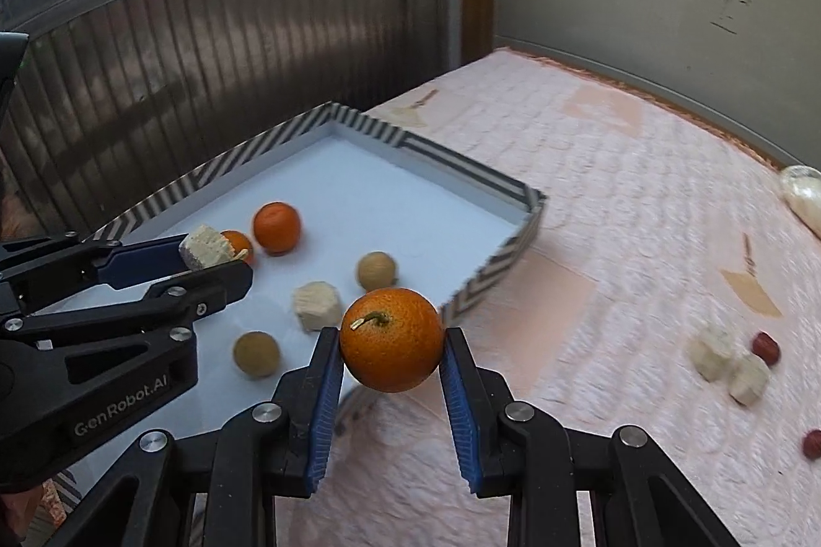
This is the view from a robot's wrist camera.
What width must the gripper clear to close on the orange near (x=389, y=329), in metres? The width across the orange near (x=389, y=329) works out to 0.030 m.
